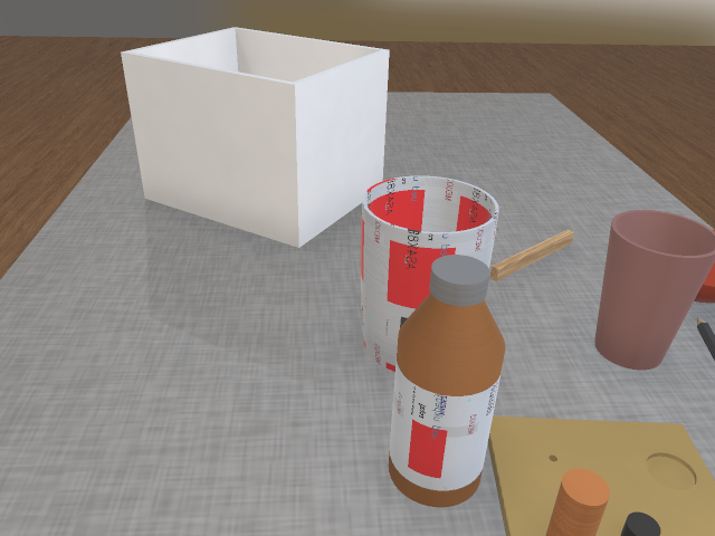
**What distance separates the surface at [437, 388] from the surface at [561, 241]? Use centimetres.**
37

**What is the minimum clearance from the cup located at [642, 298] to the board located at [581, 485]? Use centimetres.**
6

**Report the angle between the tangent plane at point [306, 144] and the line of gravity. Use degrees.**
0

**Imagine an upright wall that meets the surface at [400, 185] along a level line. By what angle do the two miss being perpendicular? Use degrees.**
90

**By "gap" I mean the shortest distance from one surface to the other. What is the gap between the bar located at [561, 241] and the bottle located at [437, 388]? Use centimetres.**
21

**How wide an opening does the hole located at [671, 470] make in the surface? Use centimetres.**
3

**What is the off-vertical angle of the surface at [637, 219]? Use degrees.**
6

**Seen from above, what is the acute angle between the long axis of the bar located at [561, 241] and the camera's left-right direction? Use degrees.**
40

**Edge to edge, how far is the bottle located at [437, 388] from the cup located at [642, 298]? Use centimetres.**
15

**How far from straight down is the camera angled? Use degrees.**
59

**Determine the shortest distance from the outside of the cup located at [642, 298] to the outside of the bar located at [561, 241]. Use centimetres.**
11

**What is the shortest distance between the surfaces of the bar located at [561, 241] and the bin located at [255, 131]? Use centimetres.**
19

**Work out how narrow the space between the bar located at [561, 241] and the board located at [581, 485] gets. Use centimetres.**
19

